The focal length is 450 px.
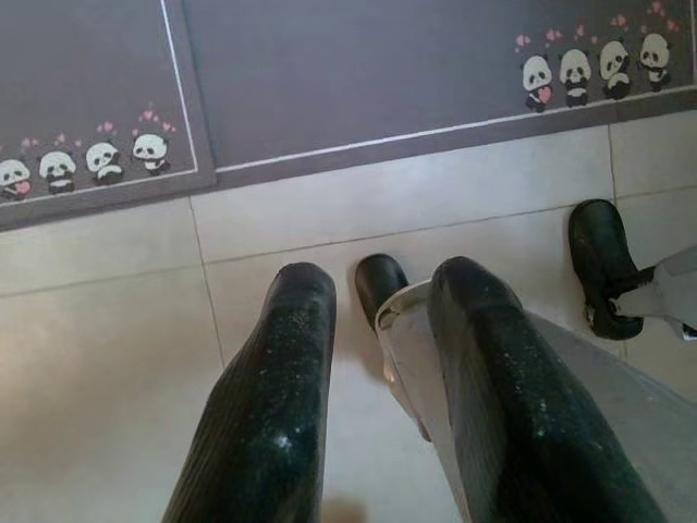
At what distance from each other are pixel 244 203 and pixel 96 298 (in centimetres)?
24.9

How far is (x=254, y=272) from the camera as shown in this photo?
611 millimetres

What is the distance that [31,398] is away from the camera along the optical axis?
0.631 m

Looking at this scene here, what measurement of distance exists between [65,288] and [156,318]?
132 mm

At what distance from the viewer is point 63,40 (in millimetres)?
554

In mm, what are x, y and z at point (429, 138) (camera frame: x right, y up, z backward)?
(102, 161, -587)

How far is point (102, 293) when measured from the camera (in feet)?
2.007

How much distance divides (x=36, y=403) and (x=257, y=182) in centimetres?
45.5

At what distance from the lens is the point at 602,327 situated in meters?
0.593

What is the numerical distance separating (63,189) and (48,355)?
239mm

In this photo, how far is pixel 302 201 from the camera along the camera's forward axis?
1.962 feet

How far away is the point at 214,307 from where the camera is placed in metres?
0.617

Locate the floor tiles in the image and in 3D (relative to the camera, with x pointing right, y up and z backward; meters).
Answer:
[108,359], at (-0.348, -0.142, -0.623)

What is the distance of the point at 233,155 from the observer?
22.99 inches

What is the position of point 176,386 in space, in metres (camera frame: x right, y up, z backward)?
(-0.253, -0.182, -0.630)
